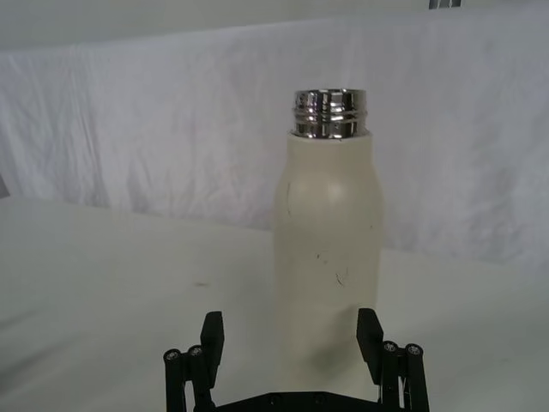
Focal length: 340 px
[request] Find the thermos. Give the pixel, then the depth in centimetres.
[reply] (x=328, y=249), 18.2 cm
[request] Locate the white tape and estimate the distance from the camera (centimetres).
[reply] White tape not found.
[request] At what distance from the camera does the point at (x=203, y=314) appear?
[reply] 36.5 cm.
[request] Are the camera and the point at (x=163, y=59) separated by more than 36 cm?
[reply] Yes.
